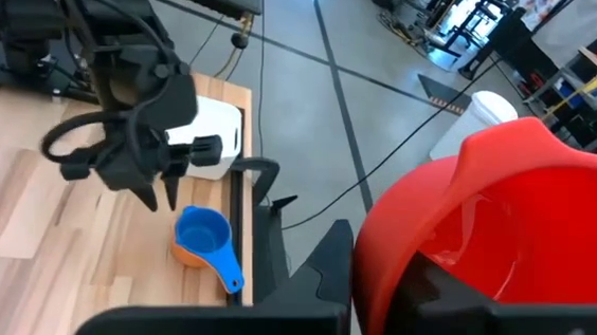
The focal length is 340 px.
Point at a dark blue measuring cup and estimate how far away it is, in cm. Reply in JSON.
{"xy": [202, 225], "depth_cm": 55.5}
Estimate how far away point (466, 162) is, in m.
0.076
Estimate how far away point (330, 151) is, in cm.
229.4
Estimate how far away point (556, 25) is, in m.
5.043
